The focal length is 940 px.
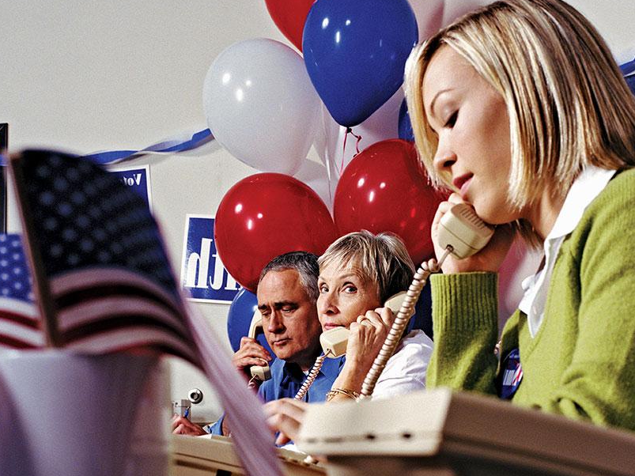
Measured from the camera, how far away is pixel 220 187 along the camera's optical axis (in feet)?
12.6

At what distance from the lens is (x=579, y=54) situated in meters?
1.11

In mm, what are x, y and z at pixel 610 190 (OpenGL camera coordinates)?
(266, 43, -843)

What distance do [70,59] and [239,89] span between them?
5.28ft

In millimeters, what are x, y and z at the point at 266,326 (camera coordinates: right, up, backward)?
(-148, -259, -2758)

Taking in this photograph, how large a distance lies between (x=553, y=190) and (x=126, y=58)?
130 inches

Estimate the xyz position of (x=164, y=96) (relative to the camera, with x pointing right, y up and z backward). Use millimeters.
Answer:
(-650, 601, -3999)

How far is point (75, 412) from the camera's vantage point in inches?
13.9

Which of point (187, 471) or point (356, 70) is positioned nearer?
point (187, 471)

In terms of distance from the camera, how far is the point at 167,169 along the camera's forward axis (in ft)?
13.0

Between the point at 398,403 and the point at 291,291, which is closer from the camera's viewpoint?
the point at 398,403

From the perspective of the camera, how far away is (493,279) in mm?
1300

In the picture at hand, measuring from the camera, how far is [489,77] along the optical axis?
1134mm

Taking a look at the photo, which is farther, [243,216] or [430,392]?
[243,216]

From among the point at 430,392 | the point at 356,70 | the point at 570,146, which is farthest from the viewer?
the point at 356,70

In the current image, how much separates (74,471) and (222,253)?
2.59 metres

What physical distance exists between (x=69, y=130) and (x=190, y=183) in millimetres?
698

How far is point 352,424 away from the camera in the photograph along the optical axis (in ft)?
1.12

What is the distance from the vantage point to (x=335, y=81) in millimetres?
2587

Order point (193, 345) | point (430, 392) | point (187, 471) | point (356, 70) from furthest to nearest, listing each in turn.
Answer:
point (356, 70), point (187, 471), point (193, 345), point (430, 392)

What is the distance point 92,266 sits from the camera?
1.17ft

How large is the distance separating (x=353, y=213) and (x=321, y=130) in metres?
0.65

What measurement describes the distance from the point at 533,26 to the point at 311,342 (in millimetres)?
1726
